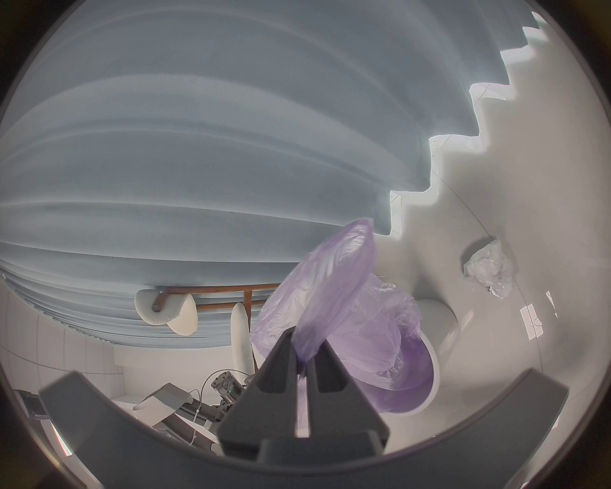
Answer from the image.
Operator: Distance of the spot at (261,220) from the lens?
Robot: 43.7 cm
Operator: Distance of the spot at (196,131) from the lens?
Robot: 22.0 cm
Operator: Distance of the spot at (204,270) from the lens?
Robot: 49.7 cm
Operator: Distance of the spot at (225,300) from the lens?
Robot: 77.2 cm
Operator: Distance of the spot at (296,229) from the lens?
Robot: 49.2 cm
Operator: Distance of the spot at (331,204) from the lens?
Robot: 36.4 cm
